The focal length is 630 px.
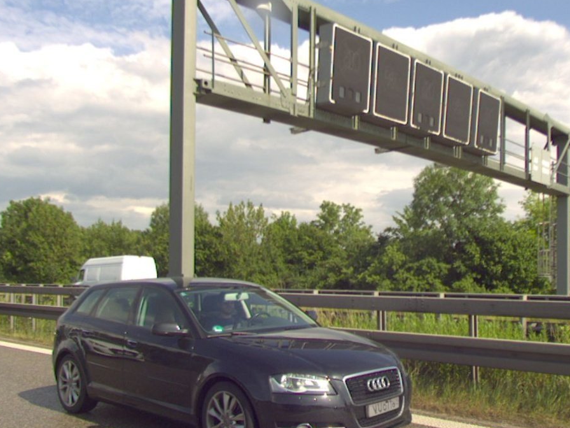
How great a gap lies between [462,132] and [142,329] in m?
15.7

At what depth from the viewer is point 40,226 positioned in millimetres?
76775

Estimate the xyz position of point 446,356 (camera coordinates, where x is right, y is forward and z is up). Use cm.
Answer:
(183, 697, -156)

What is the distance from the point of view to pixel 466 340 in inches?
268

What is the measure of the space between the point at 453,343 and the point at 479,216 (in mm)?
32562

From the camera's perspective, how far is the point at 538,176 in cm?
2431

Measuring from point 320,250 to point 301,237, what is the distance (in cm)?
342

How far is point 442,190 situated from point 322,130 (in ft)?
74.7

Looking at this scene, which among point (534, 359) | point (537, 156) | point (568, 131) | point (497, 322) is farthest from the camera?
point (568, 131)

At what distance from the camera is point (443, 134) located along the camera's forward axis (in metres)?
18.8

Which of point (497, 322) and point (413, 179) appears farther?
point (413, 179)

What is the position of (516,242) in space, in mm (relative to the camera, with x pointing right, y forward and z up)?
(13536, 36401, -1616)

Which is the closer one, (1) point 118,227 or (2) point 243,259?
(2) point 243,259

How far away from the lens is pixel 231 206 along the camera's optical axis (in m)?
52.8

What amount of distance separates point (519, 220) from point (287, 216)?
2452cm

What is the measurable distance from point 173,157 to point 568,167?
66.6 ft

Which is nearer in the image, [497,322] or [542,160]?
[497,322]

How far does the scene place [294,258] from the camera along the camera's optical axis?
165ft

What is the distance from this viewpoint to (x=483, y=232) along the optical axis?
1436 inches

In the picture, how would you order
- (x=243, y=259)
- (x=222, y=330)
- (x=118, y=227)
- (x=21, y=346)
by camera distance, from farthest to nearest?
1. (x=118, y=227)
2. (x=243, y=259)
3. (x=21, y=346)
4. (x=222, y=330)

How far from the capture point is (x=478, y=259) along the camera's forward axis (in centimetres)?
3605

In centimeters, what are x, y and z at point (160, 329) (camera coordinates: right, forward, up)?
(-111, 566, -100)

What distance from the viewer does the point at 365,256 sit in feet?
138
